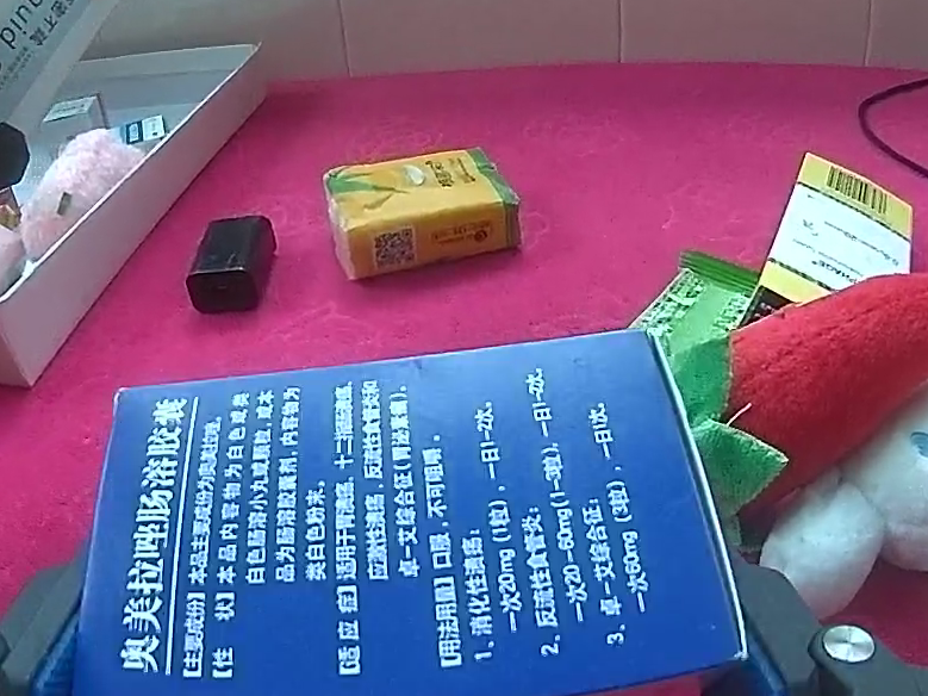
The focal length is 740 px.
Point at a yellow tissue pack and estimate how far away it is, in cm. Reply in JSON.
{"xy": [424, 211], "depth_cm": 29.1}
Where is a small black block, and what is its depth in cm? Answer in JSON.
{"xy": [230, 265], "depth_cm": 28.9}
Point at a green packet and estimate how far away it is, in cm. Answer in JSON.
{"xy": [704, 300], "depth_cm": 24.9}
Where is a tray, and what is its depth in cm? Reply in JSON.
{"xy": [156, 205], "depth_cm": 35.8}
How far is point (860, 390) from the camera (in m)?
0.150
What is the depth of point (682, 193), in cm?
33.6
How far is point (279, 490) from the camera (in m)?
0.090
